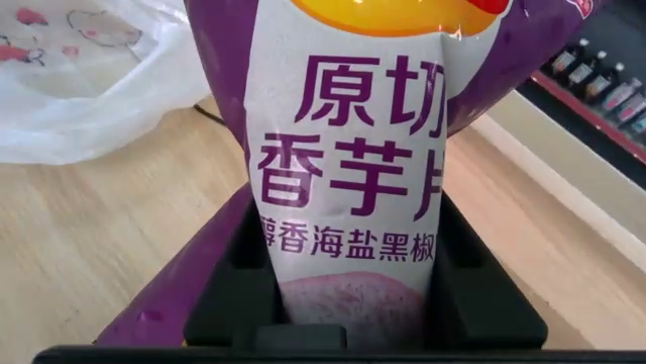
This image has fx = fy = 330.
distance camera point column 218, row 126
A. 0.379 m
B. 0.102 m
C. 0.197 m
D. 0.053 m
A
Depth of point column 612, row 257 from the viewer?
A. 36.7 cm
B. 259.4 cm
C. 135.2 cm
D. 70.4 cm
A
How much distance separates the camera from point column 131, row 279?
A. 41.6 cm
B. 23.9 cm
B
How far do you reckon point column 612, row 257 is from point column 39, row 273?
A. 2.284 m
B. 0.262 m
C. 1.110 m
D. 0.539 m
D
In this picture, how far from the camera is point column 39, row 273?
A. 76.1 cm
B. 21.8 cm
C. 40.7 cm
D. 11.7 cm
B
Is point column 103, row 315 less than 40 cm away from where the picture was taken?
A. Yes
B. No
A
